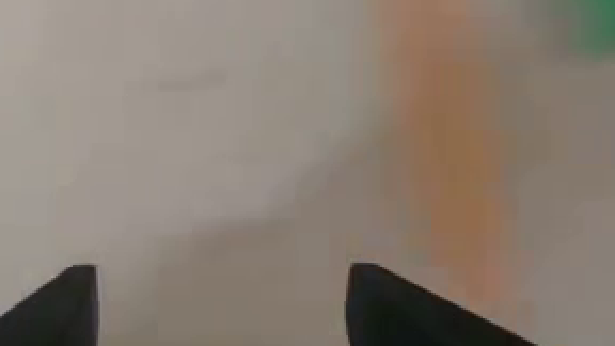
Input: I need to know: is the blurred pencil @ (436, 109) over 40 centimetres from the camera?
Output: Nope.
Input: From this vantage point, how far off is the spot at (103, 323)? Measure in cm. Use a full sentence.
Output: Measured from the camera, the spot at (103, 323) is 17.9 centimetres away.
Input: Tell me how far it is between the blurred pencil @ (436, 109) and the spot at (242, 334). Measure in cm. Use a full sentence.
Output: The straight-line distance between the blurred pencil @ (436, 109) and the spot at (242, 334) is 7.2 centimetres.
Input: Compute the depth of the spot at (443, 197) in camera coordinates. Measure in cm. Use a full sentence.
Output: The spot at (443, 197) lies at roughly 16.5 centimetres from the camera.
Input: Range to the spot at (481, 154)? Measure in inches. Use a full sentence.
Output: The spot at (481, 154) appears at a camera distance of 6.4 inches.
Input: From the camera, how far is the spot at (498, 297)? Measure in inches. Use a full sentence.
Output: The distance from the camera to the spot at (498, 297) is 6.7 inches.
